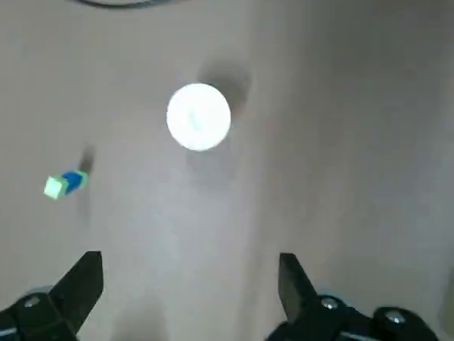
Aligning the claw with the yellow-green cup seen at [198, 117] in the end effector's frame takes 6mm to the left and 75mm up.
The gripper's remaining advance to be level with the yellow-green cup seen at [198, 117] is 190mm.
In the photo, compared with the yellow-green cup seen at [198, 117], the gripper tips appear lower.
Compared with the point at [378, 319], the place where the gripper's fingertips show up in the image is higher.
